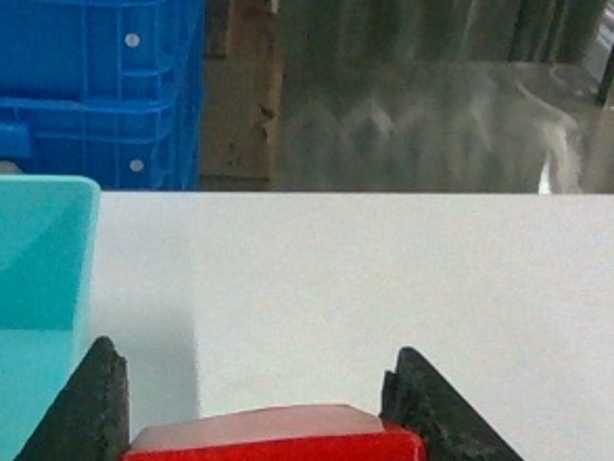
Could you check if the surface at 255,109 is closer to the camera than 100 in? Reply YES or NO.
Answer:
YES
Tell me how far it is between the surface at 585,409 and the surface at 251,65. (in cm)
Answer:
about 69.0 cm
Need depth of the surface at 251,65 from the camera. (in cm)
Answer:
about 106.8 cm
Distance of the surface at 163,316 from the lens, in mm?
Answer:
about 499 mm
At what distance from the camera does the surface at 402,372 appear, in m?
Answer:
about 0.100 m
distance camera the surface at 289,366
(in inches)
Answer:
about 18.9 in
